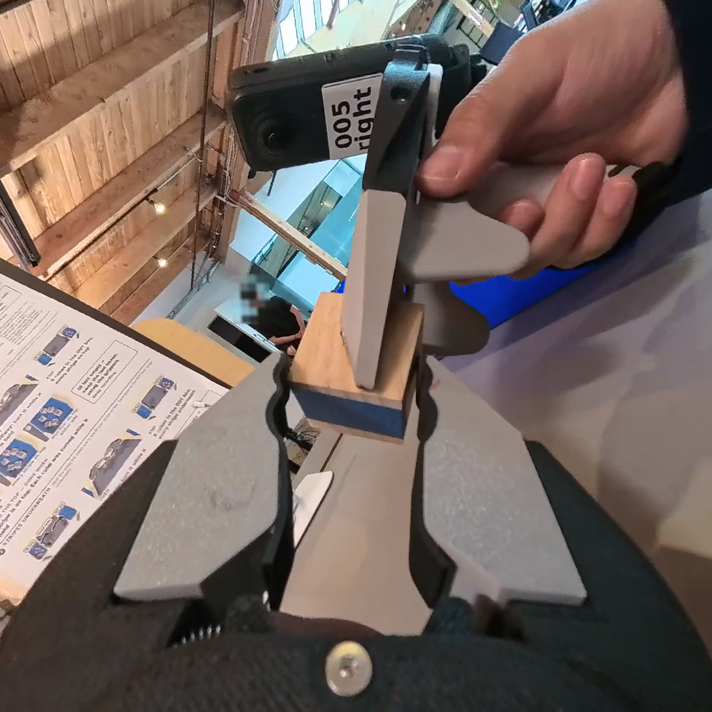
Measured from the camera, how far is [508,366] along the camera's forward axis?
31.2 cm

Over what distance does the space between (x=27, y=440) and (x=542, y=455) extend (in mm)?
561

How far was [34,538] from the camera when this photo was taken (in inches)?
15.91

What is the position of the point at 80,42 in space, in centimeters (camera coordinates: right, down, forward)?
(-207.9, -232.5, 322.9)

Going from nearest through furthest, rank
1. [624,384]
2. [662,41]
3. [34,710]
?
[34,710] → [662,41] → [624,384]

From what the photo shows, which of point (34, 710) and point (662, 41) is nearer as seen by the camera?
point (34, 710)

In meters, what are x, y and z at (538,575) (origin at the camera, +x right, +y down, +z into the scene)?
(0.030, 0.036, 0.061)

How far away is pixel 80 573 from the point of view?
6.1cm

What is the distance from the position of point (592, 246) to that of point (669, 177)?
0.038m

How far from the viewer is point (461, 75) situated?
20.3cm

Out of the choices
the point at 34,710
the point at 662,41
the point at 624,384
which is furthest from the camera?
the point at 624,384

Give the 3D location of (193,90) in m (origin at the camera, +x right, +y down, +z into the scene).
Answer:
(-1.887, -3.027, 4.928)

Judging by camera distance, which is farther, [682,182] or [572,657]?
[682,182]

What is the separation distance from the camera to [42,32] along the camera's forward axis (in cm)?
292.5

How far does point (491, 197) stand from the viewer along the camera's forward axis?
176mm

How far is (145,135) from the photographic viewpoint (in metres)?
4.589

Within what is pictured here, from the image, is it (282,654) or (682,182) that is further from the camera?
(682,182)

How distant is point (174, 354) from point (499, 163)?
458 millimetres

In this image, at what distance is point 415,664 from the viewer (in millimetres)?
47

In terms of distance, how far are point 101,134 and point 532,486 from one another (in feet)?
16.538

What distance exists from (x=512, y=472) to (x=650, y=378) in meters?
0.153

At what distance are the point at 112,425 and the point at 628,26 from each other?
540 millimetres

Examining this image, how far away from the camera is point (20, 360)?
494 mm
